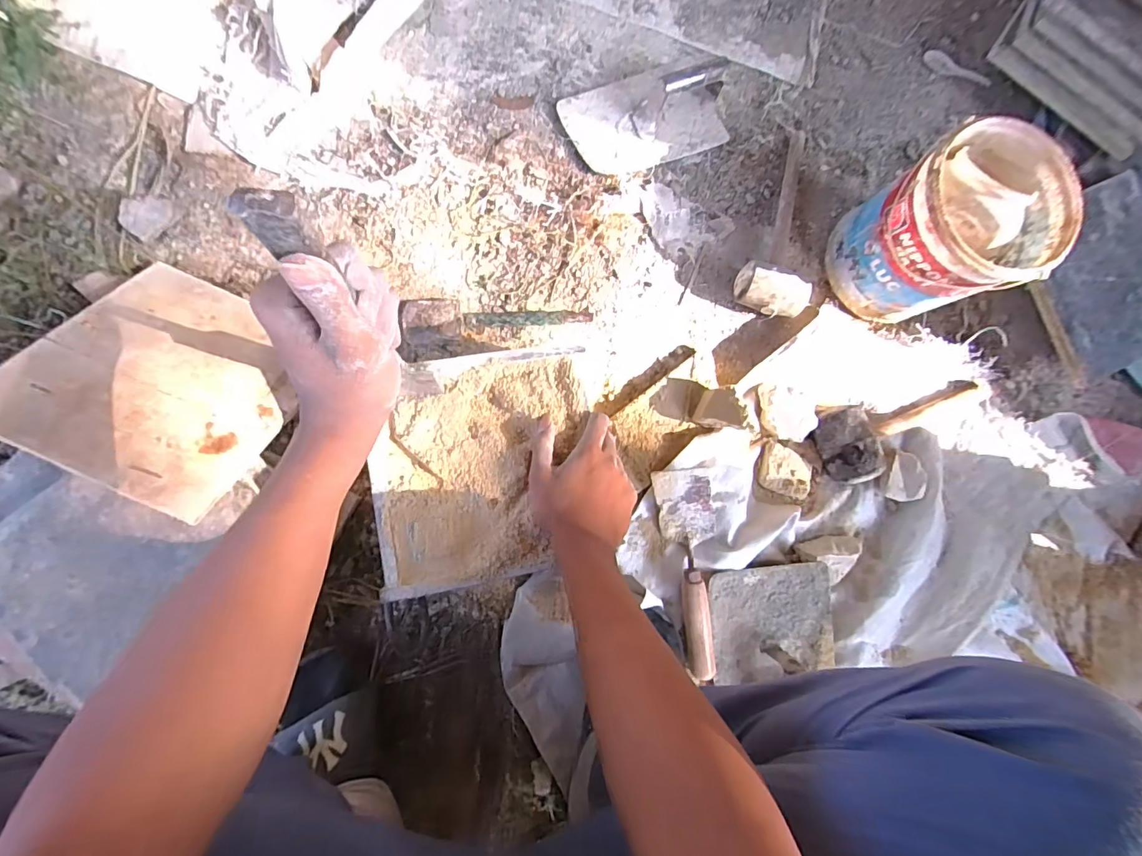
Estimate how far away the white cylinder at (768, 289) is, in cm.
66.4
